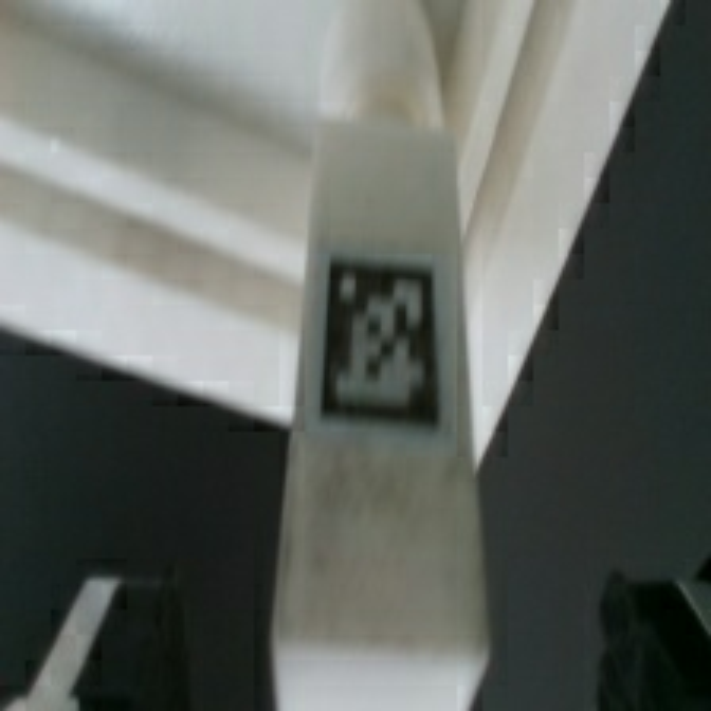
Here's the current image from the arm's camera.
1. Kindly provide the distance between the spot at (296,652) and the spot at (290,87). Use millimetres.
99 mm.
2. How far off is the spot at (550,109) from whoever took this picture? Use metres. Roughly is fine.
0.12 m.
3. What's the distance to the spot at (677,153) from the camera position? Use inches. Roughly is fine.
6 in.
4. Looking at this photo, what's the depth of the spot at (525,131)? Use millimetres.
124 mm.
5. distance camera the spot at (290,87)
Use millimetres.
146 mm.
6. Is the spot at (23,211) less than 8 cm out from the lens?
No.
